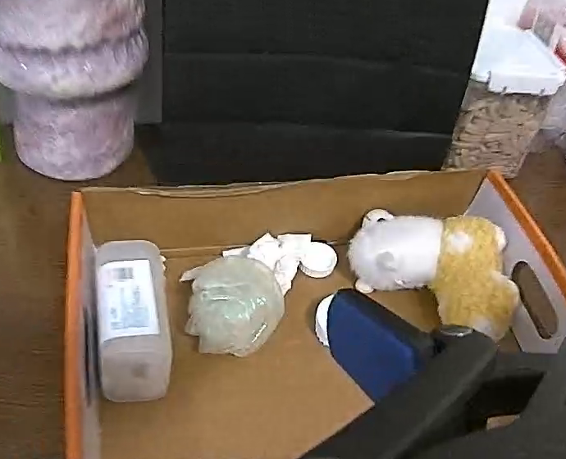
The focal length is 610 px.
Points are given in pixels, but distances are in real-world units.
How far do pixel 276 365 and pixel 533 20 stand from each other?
16.95 inches

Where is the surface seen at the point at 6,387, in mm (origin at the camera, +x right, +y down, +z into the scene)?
(-172, 107, 357)

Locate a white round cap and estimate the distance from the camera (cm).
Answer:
(317, 260), 46.1 cm

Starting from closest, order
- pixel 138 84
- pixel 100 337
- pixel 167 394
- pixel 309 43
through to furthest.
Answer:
1. pixel 100 337
2. pixel 167 394
3. pixel 309 43
4. pixel 138 84

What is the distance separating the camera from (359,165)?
0.534 metres

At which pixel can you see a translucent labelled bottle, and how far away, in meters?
(132,320), 0.337 meters

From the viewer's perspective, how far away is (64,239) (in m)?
0.456

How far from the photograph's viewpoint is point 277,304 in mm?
398

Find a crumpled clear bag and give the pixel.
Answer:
(233, 307)

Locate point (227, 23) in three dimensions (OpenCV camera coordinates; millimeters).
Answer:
(-38, -150, 429)

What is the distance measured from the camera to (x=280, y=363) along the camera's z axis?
405mm

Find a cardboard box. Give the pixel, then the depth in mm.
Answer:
(75, 320), 320 mm

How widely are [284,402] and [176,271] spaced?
0.129m

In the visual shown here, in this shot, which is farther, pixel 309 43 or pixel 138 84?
pixel 138 84

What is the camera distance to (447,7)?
17.23 inches

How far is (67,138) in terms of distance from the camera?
18.74 inches

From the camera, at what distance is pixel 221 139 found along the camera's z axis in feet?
1.635

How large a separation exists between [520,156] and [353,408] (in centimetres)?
32.2

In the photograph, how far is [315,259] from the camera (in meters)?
0.461

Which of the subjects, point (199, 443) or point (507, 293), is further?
point (507, 293)

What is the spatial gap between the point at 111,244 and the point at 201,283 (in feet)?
0.200

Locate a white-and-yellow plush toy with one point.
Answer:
(438,254)
